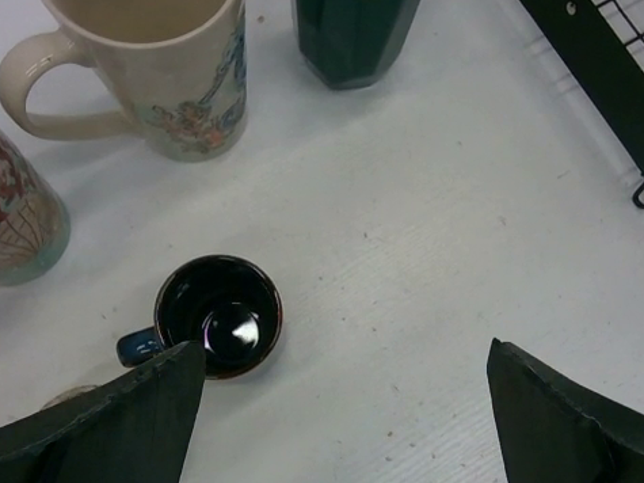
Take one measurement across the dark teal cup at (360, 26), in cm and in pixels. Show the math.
True span ≈ 7.1 cm
Edge pixels: (296, 26), (410, 26)
Apparent span = 410 - 296 = 114 px
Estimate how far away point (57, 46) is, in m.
0.234
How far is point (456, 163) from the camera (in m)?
0.384
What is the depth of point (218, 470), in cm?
32.2
